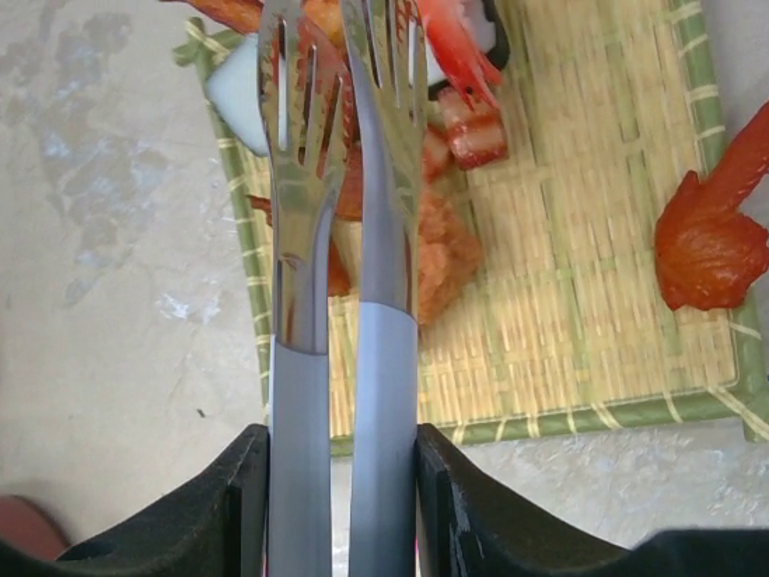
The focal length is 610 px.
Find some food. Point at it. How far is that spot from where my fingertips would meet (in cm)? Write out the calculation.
Where the fingertips would meet: pixel (342, 452), depth ≈ 14.8 cm
Food: pixel (476, 139), depth ≈ 23.9 cm
Forward = object depth - fingertip depth = 23.9 - 14.8 = 9.1 cm
Right of the fingertips ≈ 5.2 cm
Down from the fingertips ≈ -10.7 cm
Distance = √(forward² + right² + down²) = √(9.1² + 5.2² + (-10.7)²) = 15.0 cm
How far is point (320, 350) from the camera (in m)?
0.14
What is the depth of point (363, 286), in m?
0.14
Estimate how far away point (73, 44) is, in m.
0.36
